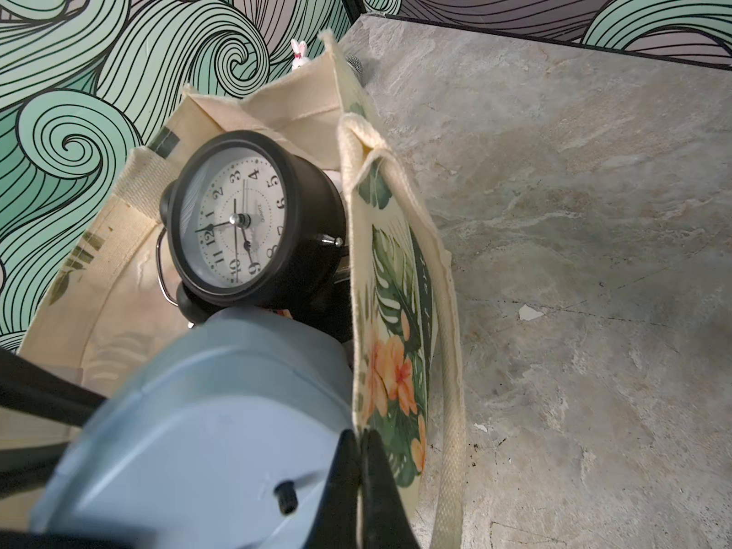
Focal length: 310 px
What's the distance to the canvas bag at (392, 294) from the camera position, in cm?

12.9

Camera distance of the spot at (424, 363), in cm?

15.2

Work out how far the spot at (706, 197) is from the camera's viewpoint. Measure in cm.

29.7

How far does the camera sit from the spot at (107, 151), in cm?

49.8

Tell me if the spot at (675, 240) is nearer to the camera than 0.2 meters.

No

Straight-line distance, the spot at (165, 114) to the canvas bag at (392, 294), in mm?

601

